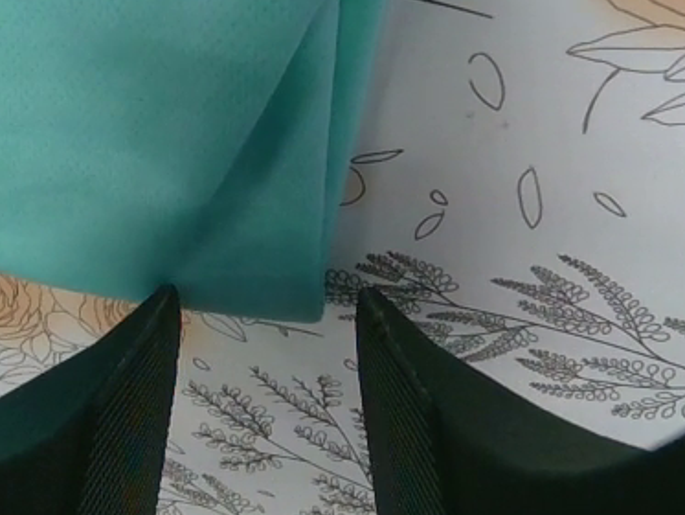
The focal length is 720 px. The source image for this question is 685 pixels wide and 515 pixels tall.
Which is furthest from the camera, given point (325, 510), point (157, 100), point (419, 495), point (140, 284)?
point (325, 510)

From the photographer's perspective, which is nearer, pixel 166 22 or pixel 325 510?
pixel 166 22

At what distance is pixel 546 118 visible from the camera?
12.5 centimetres

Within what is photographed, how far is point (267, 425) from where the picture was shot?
0.187 metres

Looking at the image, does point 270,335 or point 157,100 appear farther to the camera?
point 270,335

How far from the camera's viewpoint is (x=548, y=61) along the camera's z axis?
0.118 m

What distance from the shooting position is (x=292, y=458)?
0.635 feet

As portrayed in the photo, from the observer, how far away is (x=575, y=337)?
15.3 centimetres

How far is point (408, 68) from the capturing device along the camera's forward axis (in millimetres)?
122

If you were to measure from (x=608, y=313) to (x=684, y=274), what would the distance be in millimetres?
16

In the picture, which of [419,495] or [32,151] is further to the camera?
[32,151]

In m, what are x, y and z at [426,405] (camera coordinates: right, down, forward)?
(0.010, 0.018, 0.089)

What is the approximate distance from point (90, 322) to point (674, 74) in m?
0.135

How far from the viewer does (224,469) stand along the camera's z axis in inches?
7.94

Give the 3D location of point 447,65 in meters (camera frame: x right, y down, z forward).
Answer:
(0.017, -0.032, 0.121)

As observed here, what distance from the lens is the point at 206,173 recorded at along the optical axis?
4.87 inches

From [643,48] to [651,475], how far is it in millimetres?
91

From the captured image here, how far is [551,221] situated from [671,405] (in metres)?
0.054

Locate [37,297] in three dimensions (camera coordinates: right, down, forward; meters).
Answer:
(-0.075, 0.010, 0.171)

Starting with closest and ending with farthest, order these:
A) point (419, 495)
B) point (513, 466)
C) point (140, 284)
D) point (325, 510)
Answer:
point (513, 466), point (419, 495), point (140, 284), point (325, 510)

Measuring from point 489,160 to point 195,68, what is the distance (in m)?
0.055

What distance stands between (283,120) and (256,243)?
0.029m

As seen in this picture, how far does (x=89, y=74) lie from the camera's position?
0.112 metres
